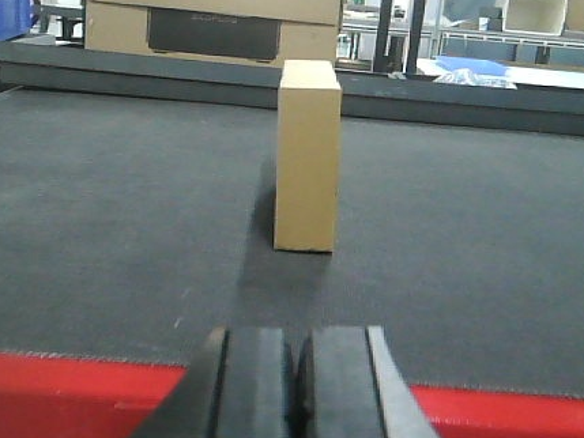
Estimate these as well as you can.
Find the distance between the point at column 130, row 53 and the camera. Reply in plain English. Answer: 123.6 cm from the camera.
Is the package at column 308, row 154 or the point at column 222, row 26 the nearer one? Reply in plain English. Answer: That would be the package at column 308, row 154.
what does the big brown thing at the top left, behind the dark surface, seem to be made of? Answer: cardboard
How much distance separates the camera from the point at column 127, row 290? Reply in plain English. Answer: I'd say 50.8 cm.
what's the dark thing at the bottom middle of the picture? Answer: the gripper's fingers
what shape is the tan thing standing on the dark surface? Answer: a tall rectangular block
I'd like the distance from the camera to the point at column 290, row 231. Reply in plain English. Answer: About 59.3 cm.
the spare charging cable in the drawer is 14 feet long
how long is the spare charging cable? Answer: 14 feet
